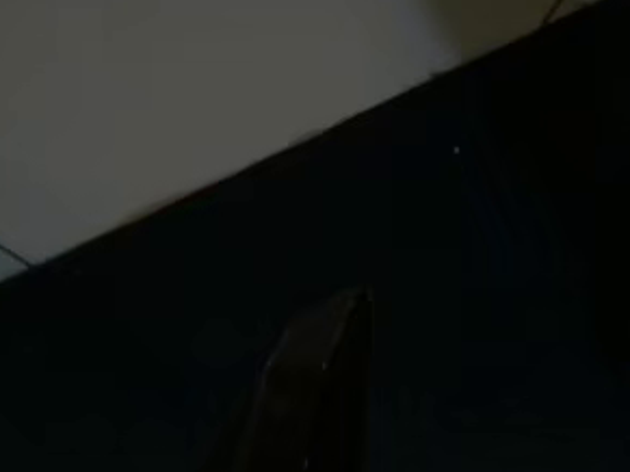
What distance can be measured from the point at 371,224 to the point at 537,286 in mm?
131

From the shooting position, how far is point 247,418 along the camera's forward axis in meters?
0.083

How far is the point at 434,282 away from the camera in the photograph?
0.646 metres

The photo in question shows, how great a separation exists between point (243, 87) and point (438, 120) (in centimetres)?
14.1

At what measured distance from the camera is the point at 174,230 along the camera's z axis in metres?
0.662

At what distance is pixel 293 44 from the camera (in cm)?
61.5

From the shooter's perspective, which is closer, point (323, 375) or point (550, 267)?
point (323, 375)

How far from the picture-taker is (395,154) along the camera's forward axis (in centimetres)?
61.7

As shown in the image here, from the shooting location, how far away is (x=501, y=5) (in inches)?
22.83

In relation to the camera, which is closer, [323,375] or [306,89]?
[323,375]

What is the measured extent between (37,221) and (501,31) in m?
0.372

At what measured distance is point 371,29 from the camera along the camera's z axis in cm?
60.1

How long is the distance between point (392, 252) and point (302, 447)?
57.0cm

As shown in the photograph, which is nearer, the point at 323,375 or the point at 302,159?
the point at 323,375

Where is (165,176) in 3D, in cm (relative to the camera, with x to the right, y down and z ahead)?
(-10.7, -4.4, 66.4)

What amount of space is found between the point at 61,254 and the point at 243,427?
0.629m

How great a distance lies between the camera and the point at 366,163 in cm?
62.2

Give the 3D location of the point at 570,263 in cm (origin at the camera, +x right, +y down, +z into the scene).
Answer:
(18.7, 2.0, 61.9)

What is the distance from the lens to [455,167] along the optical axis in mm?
616

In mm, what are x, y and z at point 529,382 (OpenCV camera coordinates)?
(163, 112, 648)

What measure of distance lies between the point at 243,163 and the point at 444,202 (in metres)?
0.149
